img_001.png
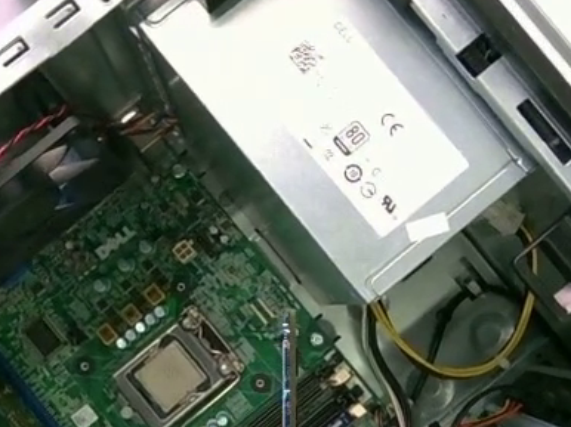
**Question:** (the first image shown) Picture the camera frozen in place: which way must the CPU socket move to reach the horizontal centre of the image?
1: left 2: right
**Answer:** 2

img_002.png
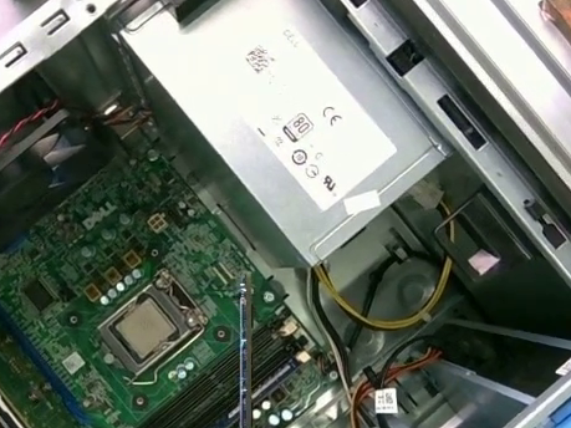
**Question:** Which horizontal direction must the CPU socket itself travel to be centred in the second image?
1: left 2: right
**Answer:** 2

